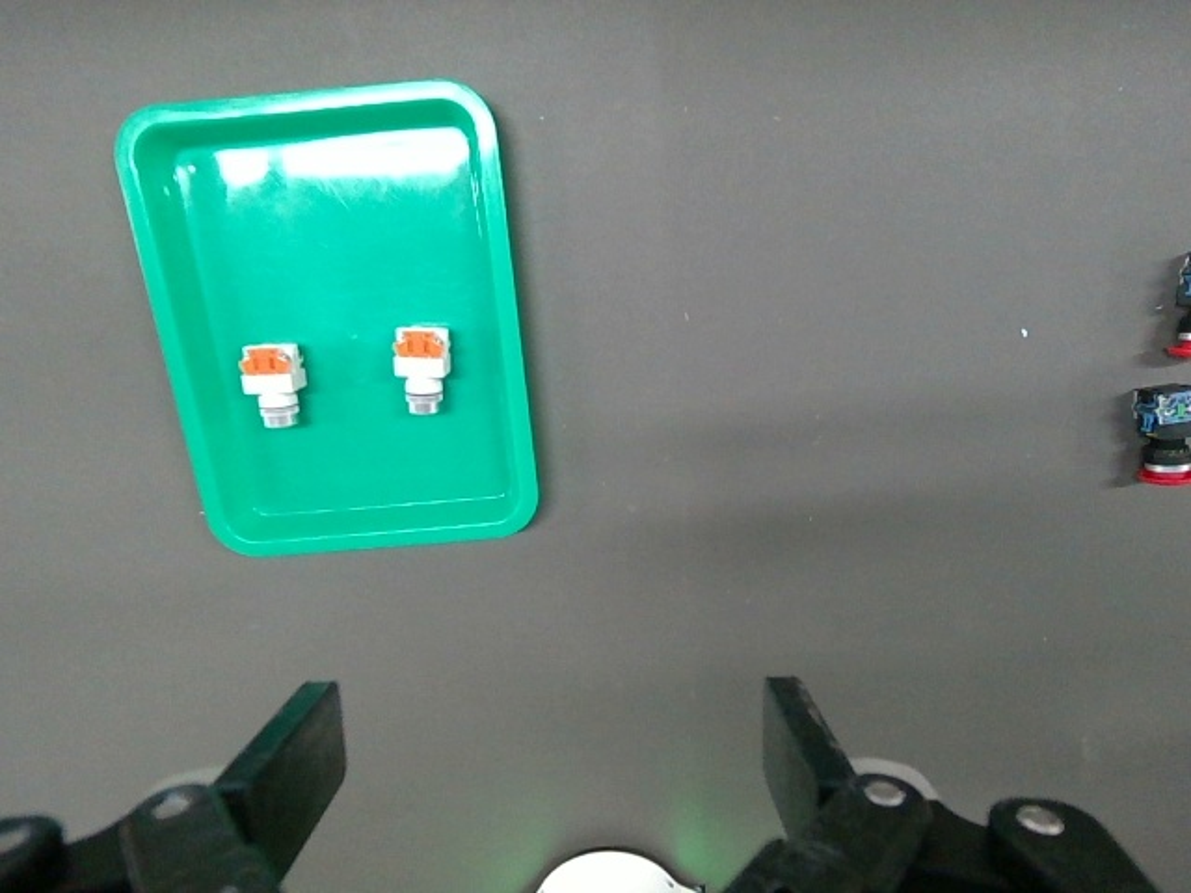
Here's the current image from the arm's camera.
the green tray_width	26.5 centimetres.
the green tray camera range	59.3 centimetres.
